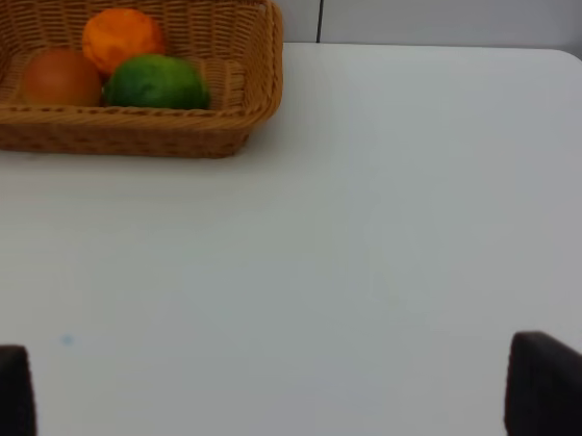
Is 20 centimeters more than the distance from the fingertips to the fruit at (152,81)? Nope.
